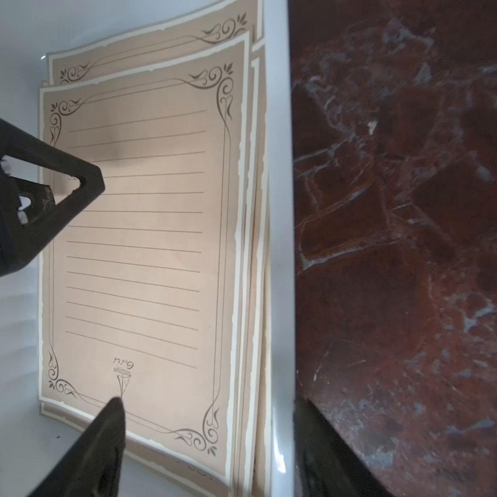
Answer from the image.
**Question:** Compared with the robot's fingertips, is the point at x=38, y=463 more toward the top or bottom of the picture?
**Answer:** bottom

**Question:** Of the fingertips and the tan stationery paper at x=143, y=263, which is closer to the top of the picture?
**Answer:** the tan stationery paper at x=143, y=263

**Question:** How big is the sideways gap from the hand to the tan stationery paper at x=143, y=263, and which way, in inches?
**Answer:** 1.9 in left

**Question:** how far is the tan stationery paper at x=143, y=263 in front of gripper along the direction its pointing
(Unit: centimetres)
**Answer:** 11.5 cm

